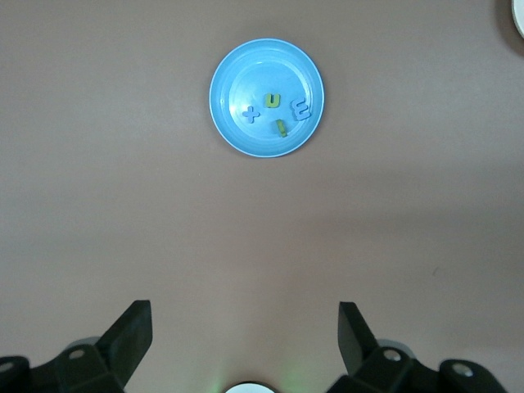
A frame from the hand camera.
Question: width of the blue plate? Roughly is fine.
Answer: 8 inches.

